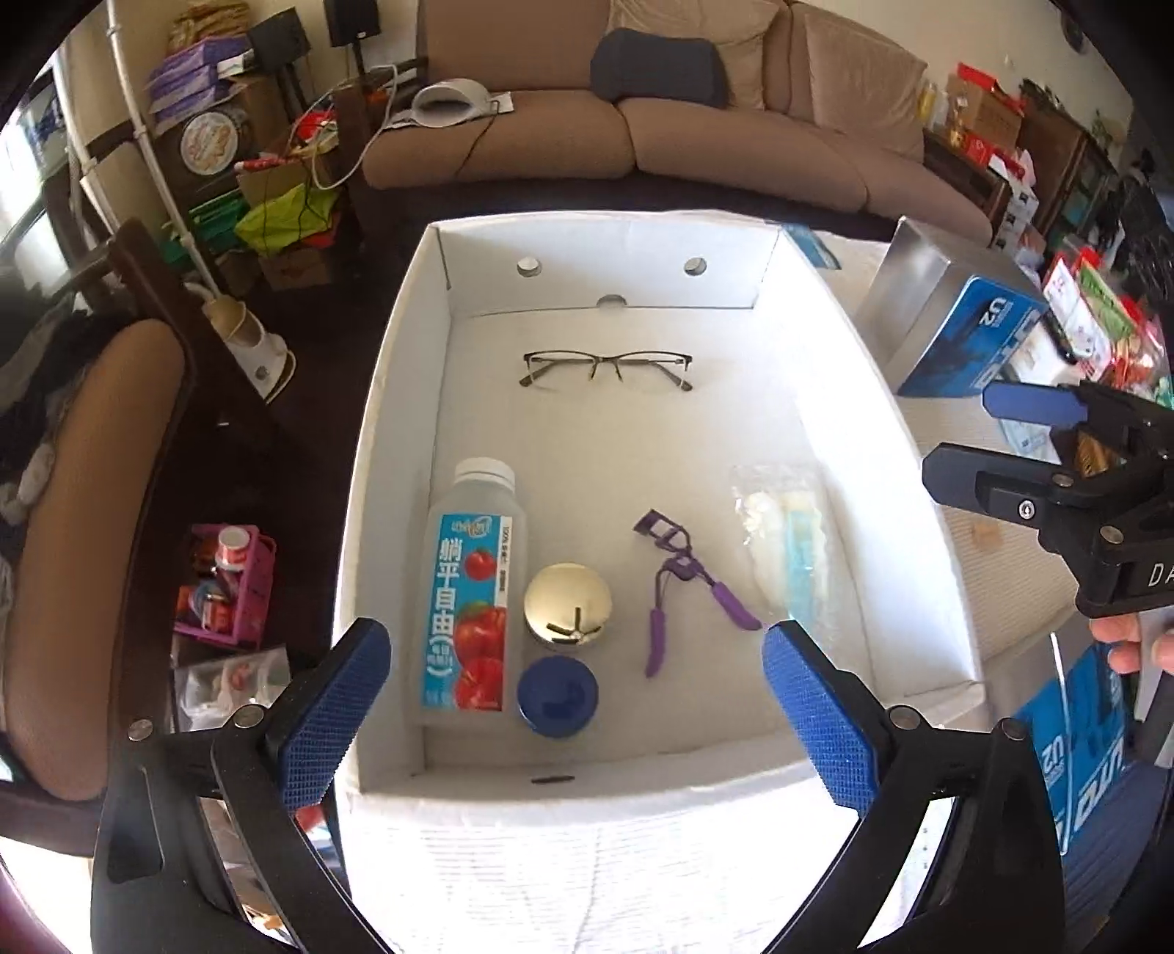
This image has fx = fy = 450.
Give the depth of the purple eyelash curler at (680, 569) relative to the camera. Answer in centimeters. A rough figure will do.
~28 centimeters

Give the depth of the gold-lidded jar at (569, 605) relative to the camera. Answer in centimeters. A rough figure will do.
~23 centimeters

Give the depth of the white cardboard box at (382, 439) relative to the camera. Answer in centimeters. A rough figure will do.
~22 centimeters

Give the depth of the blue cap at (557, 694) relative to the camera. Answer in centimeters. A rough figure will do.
~17 centimeters

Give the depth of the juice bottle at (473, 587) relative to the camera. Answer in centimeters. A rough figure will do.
~23 centimeters

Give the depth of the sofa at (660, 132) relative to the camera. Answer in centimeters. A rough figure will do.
~80 centimeters

